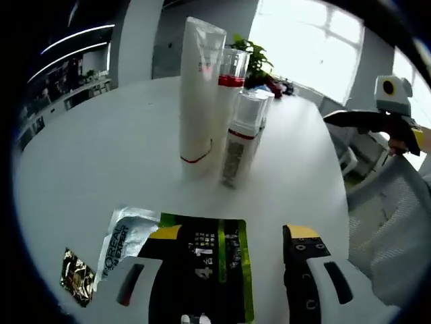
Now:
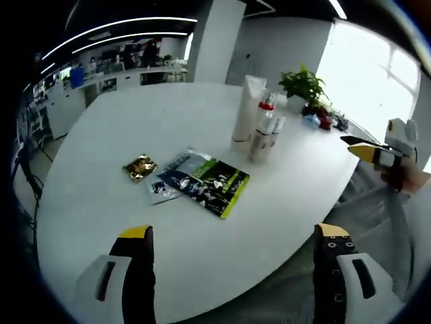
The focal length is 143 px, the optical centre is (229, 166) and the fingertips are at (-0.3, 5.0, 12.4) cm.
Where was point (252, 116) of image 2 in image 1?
[209, 107]
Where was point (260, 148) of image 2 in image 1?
[245, 162]
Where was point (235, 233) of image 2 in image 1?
out of view
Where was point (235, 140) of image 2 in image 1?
[187, 160]
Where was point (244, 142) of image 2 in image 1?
[205, 158]
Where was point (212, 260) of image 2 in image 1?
out of view
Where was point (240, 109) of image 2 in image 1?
[183, 107]
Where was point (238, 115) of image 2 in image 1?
[181, 118]
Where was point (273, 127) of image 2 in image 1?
[261, 118]
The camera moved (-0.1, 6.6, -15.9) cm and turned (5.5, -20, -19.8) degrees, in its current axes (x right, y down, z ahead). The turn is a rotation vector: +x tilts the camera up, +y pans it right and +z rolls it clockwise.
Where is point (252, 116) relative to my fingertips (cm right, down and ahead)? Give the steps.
In image 1: (209, 107)
Lens distortion: small
Corrected for the turn = (209, 107) rotated by (-5.5, 20, 19.8) degrees = (277, 126)
Shift in x = 277 - 252 = 25 px
Pixels from centre = 277 - 229 = 48 px
Depth = (focal length * move right - pixels from centre * move ahead) / shift = (143 * (-0.1) - 48 * (-15.9)) / 25 = (-14.3 - (-763.2)) / 25 = 748.9 / 25 = 30.0 cm
Right of the camera: about 5.0 cm
Down from the camera: about -11.0 cm
From the fingertips = (right, down, depth) - fingertips = (5.0, -11.0, 30.0) - (-0.3, 5.0, 12.4) = (5.3, -16.0, 17.6) cm
Would the fingertips close on that exact spot? no
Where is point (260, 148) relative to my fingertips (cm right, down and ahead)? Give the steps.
In image 1: (245, 162)
Lens distortion: small
Corrected for the turn = (245, 162) rotated by (-5.5, 20, 19.8) degrees = (297, 192)
Shift in y = 192 - 148 = 44 px
Pixels from centre = 192 - 166 = 26 px
Depth = (focal length * move down - pixels from centre * move ahead) / shift = (143 * 6.6 - 26 * (-15.9)) / 44 = (943.8 - (-413.4)) / 44 = 1357.2 / 44 = 30.8 cm
Right of the camera = (x - centre x) * depth / focal length = (260 - 229) * 30.8 / 143 = 6.7 cm
Down from the camera = (y - centre y) * depth / focal length = (148 - 166) * 30.8 / 143 = -3.9 cm
From the fingertips = (right, down, depth) - fingertips = (6.7, -3.9, 30.8) - (-0.3, 5.0, 12.4) = (7.0, -8.9, 18.4) cm
Would the fingertips close on that exact spot? no
